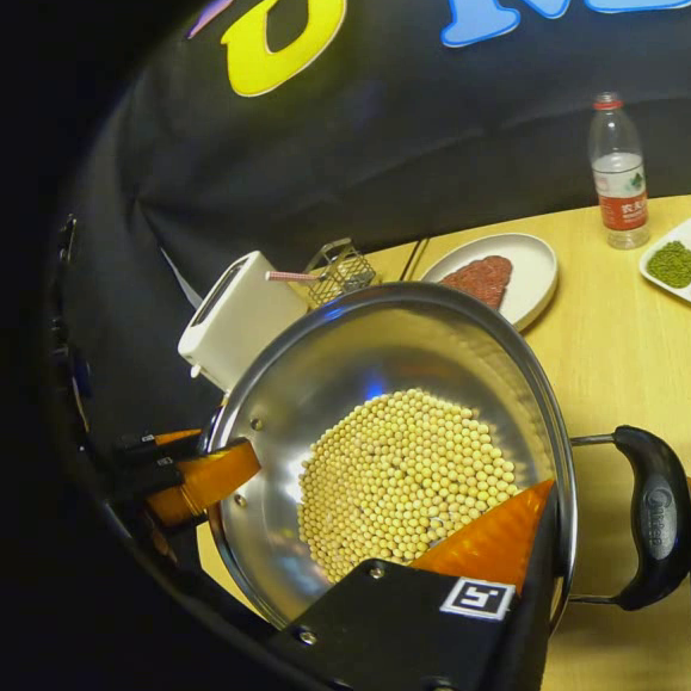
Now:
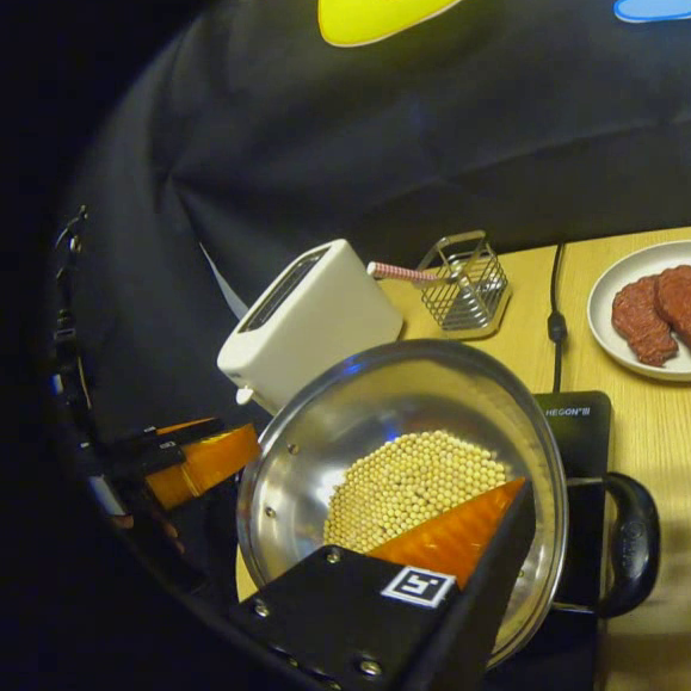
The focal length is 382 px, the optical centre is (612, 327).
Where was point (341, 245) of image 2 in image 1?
[256, 255]
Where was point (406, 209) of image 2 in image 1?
[308, 218]
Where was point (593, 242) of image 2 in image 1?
[448, 236]
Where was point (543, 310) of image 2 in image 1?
hidden
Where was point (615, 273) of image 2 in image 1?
[441, 266]
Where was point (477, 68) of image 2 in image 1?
[343, 105]
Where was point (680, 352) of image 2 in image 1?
hidden
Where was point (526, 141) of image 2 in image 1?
[385, 159]
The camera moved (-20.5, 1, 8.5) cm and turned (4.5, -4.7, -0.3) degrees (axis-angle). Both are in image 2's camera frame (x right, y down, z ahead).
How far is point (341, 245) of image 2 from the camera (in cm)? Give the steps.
Match in image 1: (256, 255)
Lens distortion: too large to triangulate
Estimated depth ≈ 34.2 cm
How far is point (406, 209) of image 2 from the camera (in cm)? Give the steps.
Match in image 1: (308, 218)
Lens distortion: too large to triangulate
Estimated depth ≈ 48.2 cm
